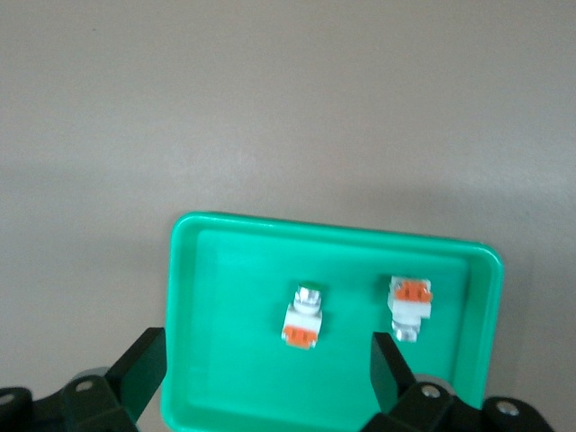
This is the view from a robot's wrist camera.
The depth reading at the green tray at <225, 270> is 38.8 centimeters.
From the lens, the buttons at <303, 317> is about 35.4 centimeters away.
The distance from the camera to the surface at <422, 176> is 36.0 centimeters.
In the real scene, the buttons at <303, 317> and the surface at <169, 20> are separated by 34.1 centimeters, point to point.
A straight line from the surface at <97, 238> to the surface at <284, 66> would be 28.4 centimeters long.
